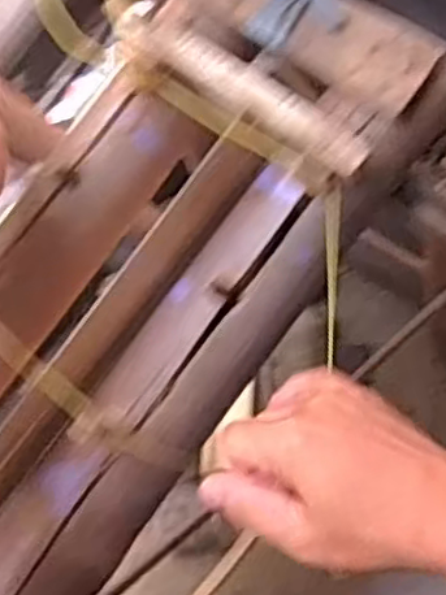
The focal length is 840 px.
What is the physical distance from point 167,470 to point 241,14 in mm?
293

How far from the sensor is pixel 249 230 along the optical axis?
53.0 cm

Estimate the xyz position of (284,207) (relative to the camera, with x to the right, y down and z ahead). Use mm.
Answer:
(38, -56, 517)

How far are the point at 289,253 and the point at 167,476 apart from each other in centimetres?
15.0

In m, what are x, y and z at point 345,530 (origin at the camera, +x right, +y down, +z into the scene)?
(0.057, 0.106, 0.404)

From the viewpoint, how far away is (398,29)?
51.8cm

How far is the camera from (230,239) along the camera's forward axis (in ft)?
1.76

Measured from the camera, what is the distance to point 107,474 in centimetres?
51.5

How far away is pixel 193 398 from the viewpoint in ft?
1.71

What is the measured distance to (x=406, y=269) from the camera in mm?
1353

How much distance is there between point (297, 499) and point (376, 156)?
21.8cm

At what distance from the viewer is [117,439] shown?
511 millimetres

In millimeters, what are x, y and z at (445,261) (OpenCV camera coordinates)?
(361, -57, 1348)

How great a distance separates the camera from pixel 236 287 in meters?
0.52

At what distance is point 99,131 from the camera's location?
21.93 inches

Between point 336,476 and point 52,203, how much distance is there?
10.19 inches

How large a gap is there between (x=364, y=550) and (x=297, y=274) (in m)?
0.18

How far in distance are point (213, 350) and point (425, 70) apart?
0.21 meters
